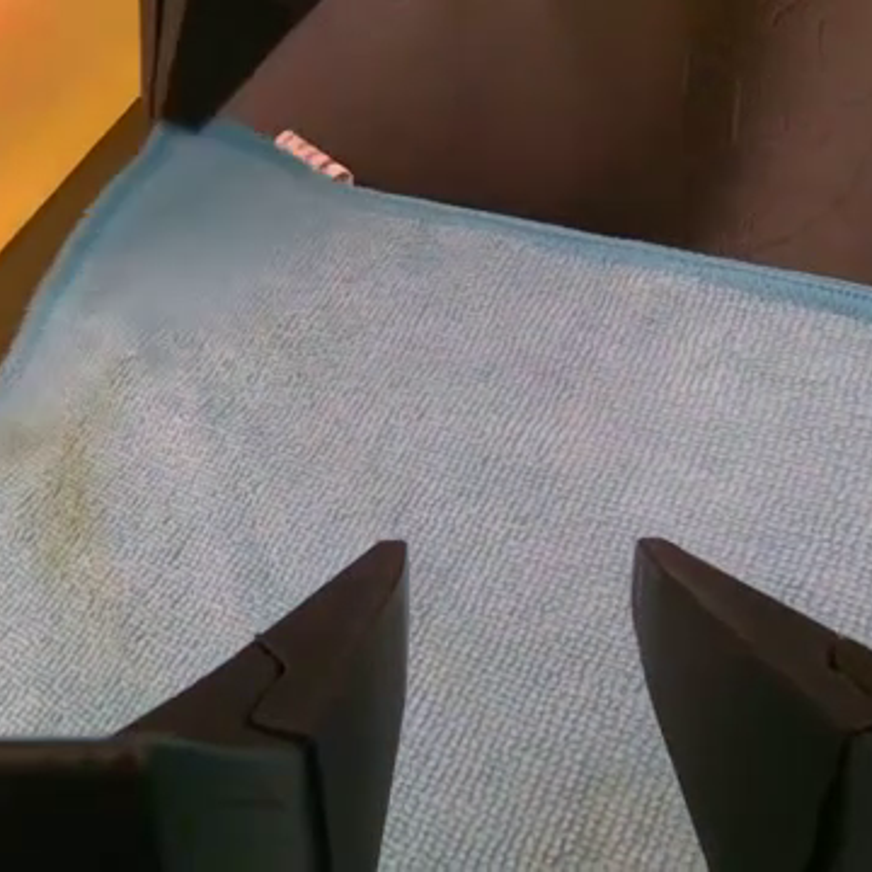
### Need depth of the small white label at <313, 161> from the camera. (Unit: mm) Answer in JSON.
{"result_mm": 255}

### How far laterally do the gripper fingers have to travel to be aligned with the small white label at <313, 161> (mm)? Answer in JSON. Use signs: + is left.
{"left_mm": 57}

